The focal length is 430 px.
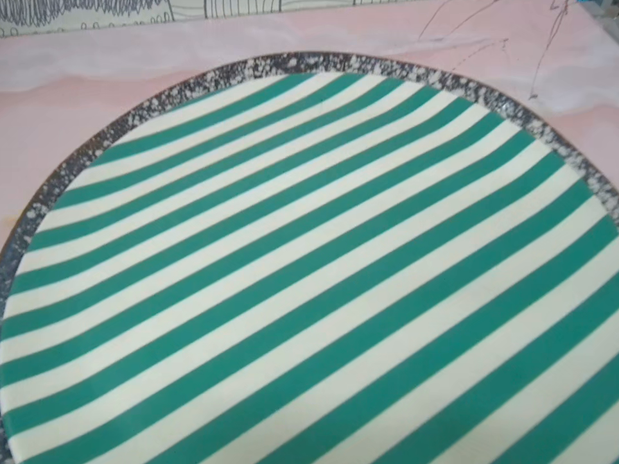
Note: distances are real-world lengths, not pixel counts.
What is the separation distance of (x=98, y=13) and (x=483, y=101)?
343 mm

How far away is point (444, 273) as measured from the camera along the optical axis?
0.181 m

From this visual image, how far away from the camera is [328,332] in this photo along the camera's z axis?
16.6cm

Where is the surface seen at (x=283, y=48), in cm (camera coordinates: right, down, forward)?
(-2.0, -12.7, 33.1)

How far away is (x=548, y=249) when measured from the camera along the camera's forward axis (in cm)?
18.4

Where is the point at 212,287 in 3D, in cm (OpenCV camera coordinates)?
(-4.2, 2.2, 18.2)

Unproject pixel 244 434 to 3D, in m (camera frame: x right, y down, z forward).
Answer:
(-0.022, 0.064, 0.142)

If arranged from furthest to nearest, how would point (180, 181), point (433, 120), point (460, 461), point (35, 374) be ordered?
1. point (433, 120)
2. point (180, 181)
3. point (35, 374)
4. point (460, 461)

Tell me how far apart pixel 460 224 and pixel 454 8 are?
236mm

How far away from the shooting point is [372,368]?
0.511 feet

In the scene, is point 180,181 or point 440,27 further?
point 440,27

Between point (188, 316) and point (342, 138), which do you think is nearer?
point (188, 316)

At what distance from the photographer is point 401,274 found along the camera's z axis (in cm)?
18.2

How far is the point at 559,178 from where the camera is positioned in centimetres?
20.6

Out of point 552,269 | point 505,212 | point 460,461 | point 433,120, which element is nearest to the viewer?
point 460,461

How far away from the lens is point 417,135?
0.781 ft

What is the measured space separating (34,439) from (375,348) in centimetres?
12.1

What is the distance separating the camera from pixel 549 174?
20.9 centimetres

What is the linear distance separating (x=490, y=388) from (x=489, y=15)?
29.9cm

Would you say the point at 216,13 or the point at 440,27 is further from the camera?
the point at 216,13

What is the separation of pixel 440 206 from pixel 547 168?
0.183ft

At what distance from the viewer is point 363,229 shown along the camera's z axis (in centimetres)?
19.8

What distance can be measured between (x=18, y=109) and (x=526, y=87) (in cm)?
34.1
